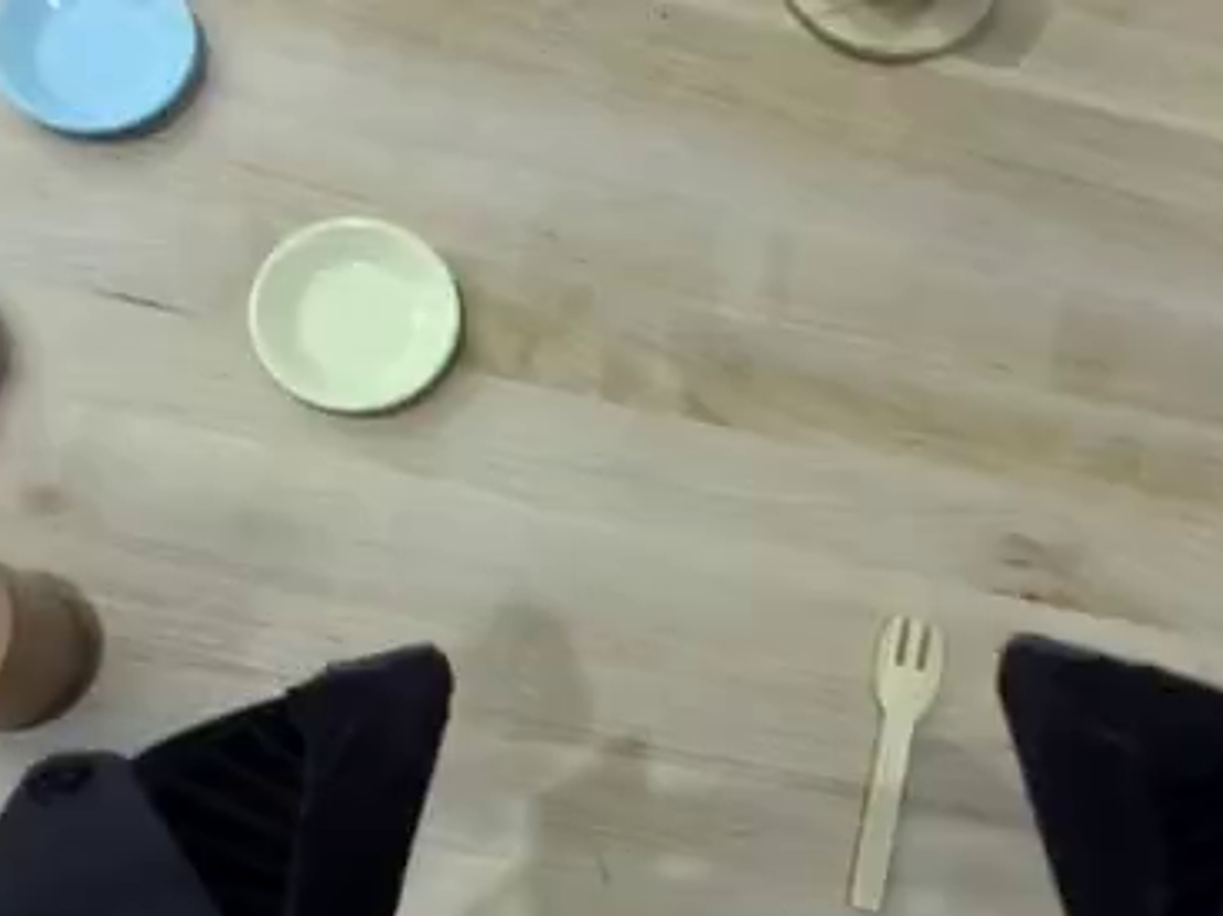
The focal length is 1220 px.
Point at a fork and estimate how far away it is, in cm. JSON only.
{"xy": [891, 801], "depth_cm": 46.4}
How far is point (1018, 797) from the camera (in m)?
0.47
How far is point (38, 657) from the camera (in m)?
0.41
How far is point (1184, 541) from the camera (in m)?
0.50
